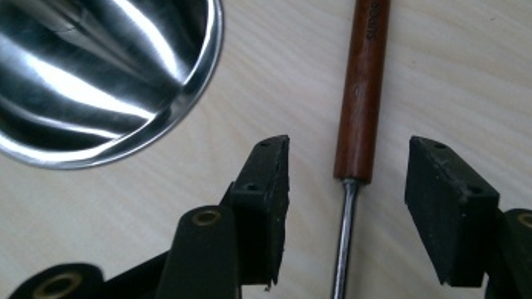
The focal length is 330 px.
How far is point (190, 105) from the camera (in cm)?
17.2
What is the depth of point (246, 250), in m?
0.07
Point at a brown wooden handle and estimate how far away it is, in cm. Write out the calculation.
Location: (362, 94)
Endpoints: (349, 64), (382, 68)
Size in pixels = sqrt((382 - 349)^2 + (68 - 64)^2) = 33 px
True size ≈ 1.6 cm
Distance from the camera = focal length * true size / size in pixels = 330 * 1.6 / 33 = 16.0 cm
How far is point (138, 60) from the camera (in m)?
0.17
